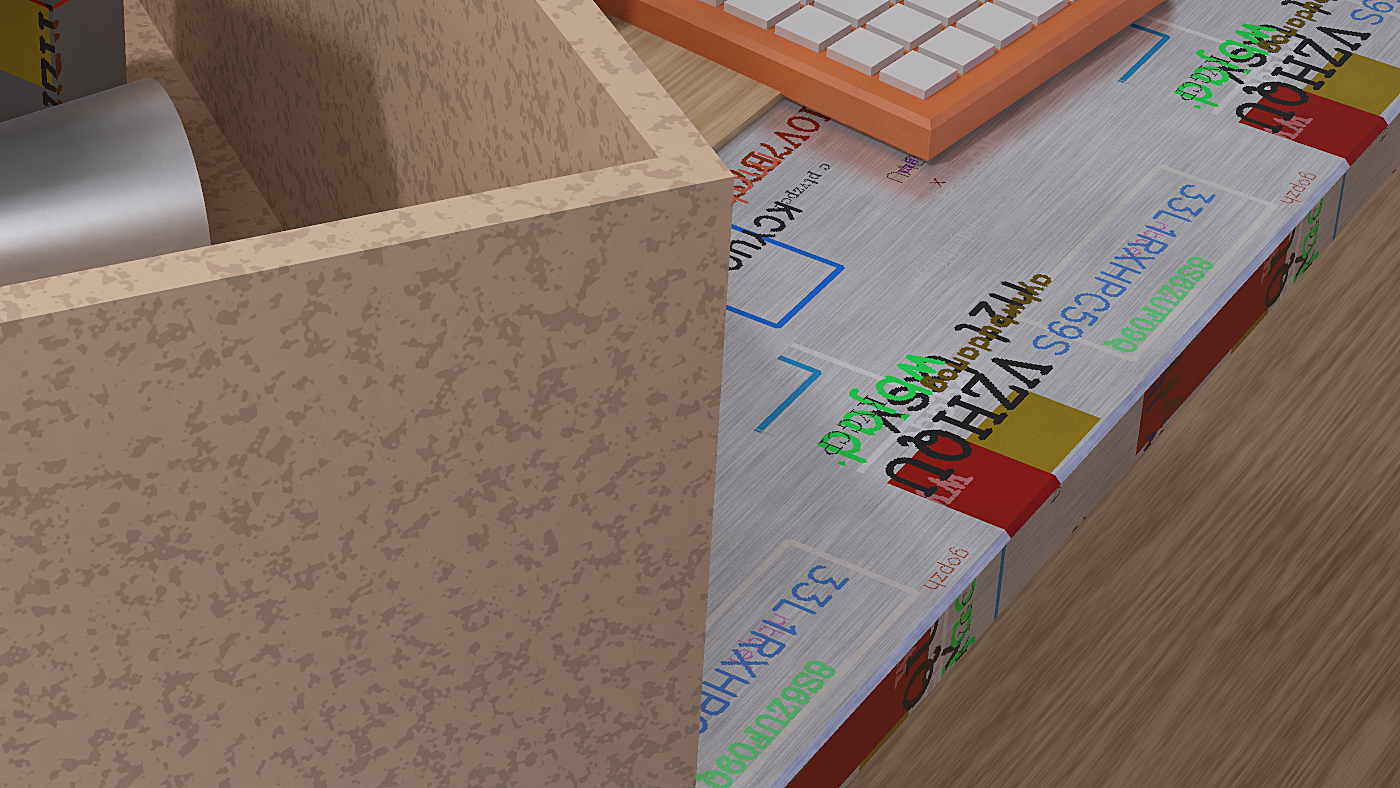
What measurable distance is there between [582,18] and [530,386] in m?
0.089

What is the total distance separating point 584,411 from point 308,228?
0.252 feet

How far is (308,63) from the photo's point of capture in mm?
1036

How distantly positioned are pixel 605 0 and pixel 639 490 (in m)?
0.372

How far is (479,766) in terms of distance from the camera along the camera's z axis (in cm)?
87.8

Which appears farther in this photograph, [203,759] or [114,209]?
[114,209]

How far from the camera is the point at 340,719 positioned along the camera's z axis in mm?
853

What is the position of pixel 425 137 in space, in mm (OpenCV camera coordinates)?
(-66, -61, 958)

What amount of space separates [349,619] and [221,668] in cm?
2.9

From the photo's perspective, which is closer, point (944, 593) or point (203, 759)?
point (203, 759)

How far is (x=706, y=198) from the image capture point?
0.814 metres

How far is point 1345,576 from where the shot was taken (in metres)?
2.262

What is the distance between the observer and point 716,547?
0.995m

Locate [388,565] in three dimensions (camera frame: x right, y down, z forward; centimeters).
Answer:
(-6.5, 3.6, 83.4)

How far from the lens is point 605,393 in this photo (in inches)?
32.77

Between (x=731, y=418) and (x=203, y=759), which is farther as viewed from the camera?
(x=731, y=418)

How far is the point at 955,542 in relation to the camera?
1001mm

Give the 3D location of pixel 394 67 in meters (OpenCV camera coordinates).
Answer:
(-0.074, -0.079, 0.970)

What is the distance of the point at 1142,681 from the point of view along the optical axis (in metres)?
2.178

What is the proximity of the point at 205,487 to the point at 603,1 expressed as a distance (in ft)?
1.389

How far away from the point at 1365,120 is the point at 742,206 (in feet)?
0.633
